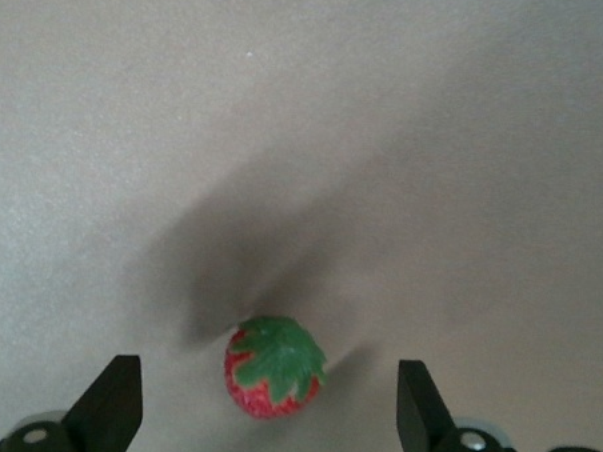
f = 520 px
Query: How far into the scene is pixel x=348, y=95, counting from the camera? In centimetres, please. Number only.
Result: 15.6
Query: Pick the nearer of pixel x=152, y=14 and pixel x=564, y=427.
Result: pixel x=152, y=14
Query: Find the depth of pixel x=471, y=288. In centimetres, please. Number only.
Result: 17.5
